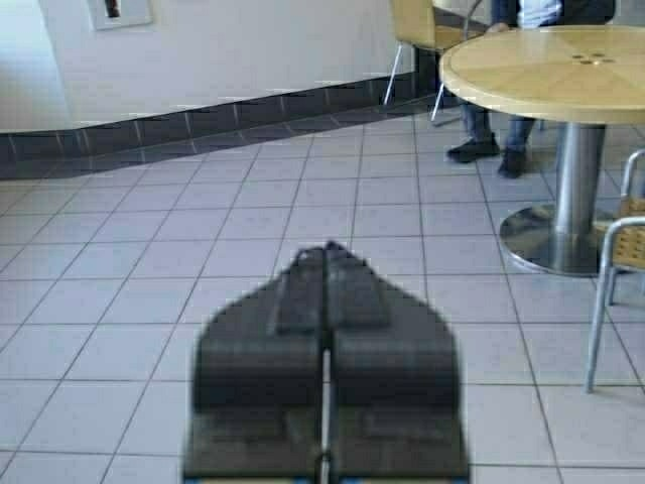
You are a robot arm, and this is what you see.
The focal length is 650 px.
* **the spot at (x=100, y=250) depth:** 7.9 ft
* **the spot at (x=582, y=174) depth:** 6.6 ft
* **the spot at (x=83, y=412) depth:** 5.6 ft
